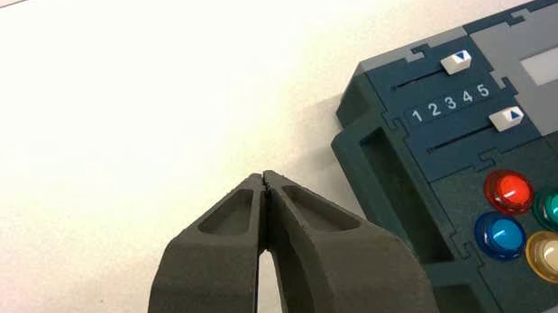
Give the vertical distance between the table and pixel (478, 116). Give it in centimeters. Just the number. 5.8
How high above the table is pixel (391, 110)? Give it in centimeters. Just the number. 5.7
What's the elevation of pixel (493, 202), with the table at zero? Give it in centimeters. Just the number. 6.2
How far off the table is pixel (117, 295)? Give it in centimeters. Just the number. 0.0
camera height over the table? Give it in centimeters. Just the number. 33.8
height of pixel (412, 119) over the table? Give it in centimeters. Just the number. 5.7
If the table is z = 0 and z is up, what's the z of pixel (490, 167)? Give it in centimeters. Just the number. 5.9
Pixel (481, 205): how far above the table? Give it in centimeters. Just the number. 6.0
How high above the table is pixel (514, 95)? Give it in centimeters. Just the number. 5.9
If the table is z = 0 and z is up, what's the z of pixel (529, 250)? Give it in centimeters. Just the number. 6.3
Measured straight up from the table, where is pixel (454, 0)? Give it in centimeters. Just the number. 0.0
